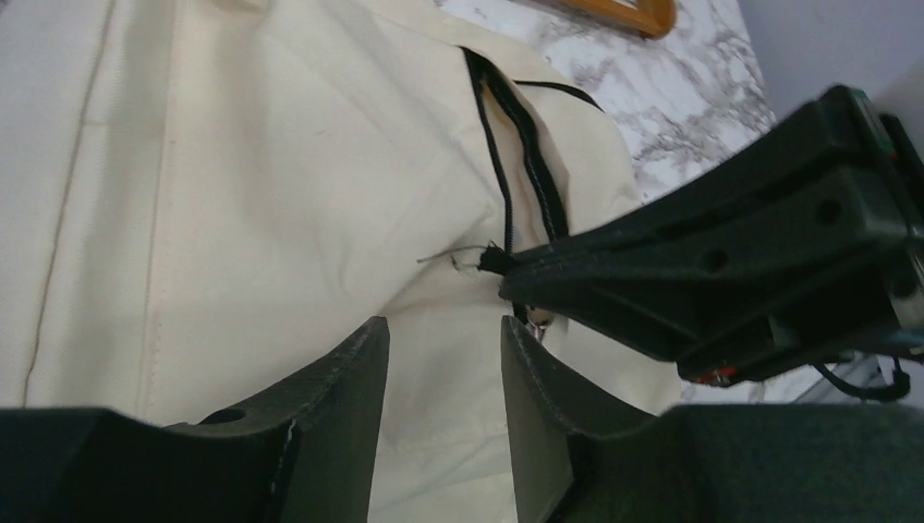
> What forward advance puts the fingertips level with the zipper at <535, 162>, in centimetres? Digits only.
14.8
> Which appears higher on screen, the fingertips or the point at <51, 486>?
the fingertips
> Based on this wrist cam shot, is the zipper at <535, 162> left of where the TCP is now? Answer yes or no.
no
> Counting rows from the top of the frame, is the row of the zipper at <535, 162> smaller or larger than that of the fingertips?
smaller
